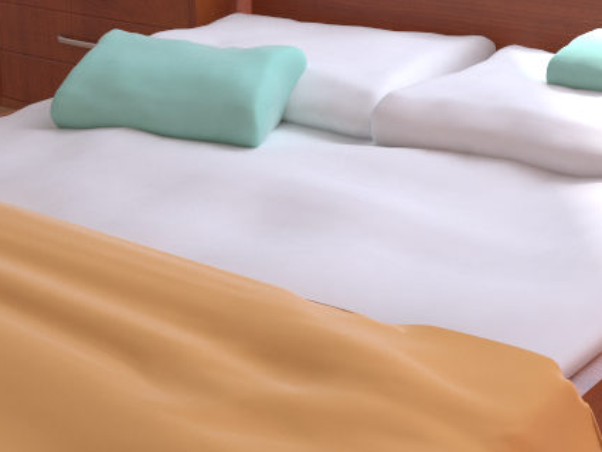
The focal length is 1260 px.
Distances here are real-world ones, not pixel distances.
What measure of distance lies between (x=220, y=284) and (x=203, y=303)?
0.06 meters

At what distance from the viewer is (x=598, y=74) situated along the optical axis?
2216 mm

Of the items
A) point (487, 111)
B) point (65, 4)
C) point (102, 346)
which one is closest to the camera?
point (102, 346)

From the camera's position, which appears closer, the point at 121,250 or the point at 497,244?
the point at 121,250

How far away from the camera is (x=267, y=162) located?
6.97 ft

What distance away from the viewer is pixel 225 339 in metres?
1.48

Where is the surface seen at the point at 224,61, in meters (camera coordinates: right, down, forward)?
(-0.14, -0.31, 2.33)

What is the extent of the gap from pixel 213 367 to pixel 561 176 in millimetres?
877

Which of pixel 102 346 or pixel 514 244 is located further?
pixel 514 244

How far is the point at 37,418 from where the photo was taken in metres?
1.32

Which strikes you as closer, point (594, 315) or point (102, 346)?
point (102, 346)

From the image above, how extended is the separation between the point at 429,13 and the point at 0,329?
5.20ft

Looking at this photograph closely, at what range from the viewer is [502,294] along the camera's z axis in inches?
64.8

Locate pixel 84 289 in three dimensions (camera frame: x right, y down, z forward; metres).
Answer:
(-0.28, 0.08, 1.61)

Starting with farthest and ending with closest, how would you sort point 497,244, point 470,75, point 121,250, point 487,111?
1. point 470,75
2. point 487,111
3. point 497,244
4. point 121,250

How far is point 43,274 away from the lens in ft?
5.43

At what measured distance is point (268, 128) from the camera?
2.28 metres

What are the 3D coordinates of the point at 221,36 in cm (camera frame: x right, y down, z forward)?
(-17, -41, 269)

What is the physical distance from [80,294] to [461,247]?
0.57 metres

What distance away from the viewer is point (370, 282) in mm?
1694

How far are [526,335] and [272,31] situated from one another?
133 cm

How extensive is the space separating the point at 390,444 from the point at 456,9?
166cm

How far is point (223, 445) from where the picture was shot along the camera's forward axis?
125 centimetres
